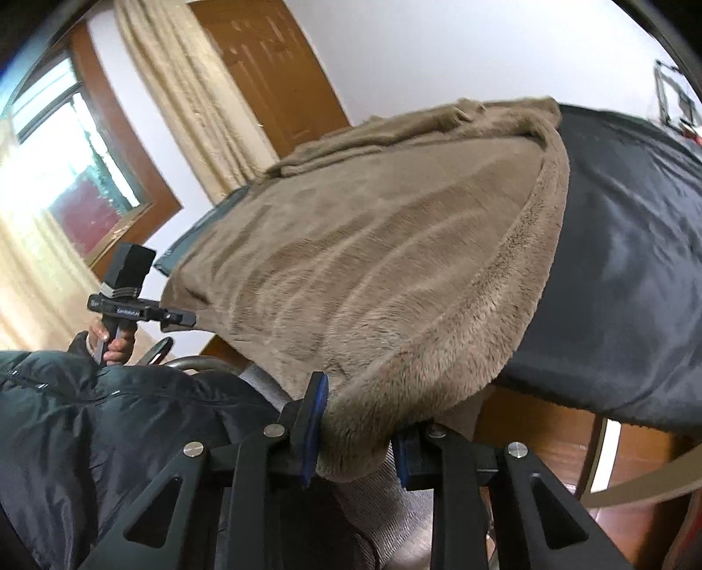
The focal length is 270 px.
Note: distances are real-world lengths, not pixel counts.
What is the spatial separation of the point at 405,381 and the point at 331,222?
13.9cm

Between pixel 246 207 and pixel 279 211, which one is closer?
pixel 279 211

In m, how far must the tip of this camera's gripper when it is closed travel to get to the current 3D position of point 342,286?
0.048

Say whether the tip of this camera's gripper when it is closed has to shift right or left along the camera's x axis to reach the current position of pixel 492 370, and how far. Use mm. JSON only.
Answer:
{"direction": "right", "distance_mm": 48}

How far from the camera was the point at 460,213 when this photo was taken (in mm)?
136

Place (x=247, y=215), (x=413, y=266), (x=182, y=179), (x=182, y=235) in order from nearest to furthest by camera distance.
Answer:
(x=413, y=266), (x=247, y=215), (x=182, y=235), (x=182, y=179)

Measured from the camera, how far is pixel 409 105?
146.1 centimetres

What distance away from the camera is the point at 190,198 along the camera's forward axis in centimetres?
107.4

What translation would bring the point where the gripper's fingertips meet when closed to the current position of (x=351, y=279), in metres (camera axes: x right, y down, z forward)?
(-0.003, -0.051, 0.003)

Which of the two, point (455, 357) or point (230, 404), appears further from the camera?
point (230, 404)

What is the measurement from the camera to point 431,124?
10.36 inches

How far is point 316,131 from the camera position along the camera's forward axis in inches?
62.72

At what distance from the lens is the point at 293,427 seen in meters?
0.079

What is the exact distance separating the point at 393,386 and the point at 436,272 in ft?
0.192

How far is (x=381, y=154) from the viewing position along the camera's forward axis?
29.3cm

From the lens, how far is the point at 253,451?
2.51 inches

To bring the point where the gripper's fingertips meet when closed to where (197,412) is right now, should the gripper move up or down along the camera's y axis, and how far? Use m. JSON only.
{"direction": "down", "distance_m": 0.042}

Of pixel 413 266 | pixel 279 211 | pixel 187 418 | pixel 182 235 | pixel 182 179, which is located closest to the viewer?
pixel 413 266

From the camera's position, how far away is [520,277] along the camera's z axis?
9.3 centimetres

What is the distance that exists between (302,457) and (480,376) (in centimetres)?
6.4

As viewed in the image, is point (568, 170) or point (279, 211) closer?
point (568, 170)

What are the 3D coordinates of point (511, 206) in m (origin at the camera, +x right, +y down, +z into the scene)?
(0.088, -0.057, 0.126)

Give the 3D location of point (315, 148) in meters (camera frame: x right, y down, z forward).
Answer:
(-0.068, -0.275, 0.402)

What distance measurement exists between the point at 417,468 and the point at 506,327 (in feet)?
0.191

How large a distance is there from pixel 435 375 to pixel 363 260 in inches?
2.88

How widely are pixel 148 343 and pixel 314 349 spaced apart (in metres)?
1.336

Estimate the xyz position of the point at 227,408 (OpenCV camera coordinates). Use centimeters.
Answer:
(-10.4, 8.1, 19.1)
